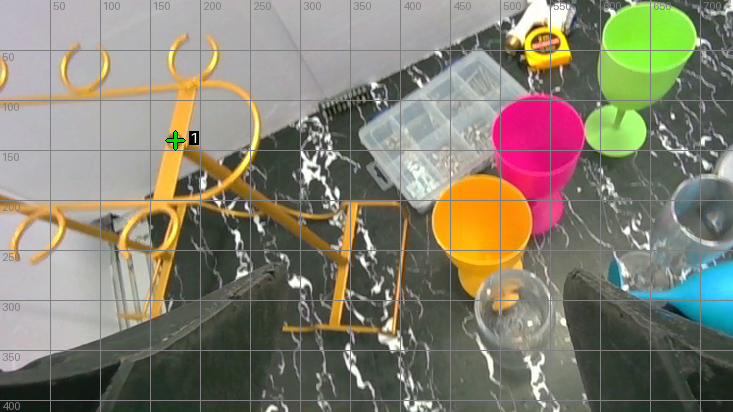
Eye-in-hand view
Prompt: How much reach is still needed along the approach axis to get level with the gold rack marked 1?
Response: 124 millimeters

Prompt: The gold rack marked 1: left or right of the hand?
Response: left

